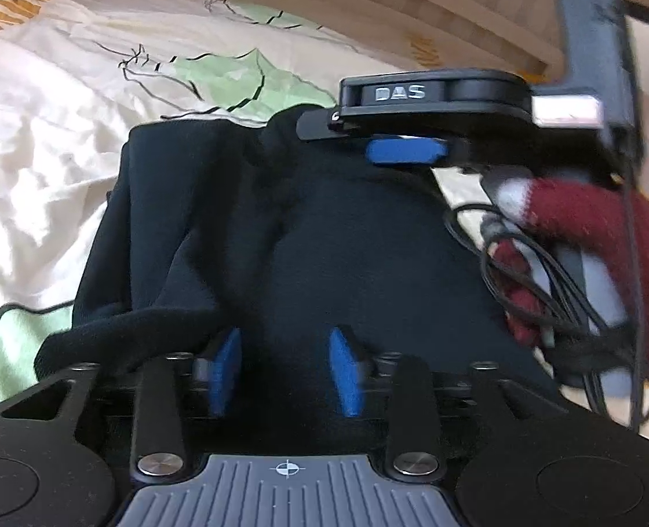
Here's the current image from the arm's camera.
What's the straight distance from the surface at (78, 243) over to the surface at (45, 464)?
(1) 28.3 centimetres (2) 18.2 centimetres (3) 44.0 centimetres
(2)
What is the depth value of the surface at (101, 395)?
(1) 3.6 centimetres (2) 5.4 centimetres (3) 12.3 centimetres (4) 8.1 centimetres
(4)
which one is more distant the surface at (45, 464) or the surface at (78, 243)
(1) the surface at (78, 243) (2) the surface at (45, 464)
(1)
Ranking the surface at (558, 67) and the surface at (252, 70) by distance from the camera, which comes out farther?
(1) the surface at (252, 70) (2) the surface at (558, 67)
(2)
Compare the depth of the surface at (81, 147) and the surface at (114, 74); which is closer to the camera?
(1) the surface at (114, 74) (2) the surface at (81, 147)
(2)
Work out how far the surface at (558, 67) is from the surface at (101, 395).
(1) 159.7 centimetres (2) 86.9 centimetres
(1)
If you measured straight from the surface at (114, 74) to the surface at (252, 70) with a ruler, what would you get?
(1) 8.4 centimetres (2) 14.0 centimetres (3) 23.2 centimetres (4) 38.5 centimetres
(3)
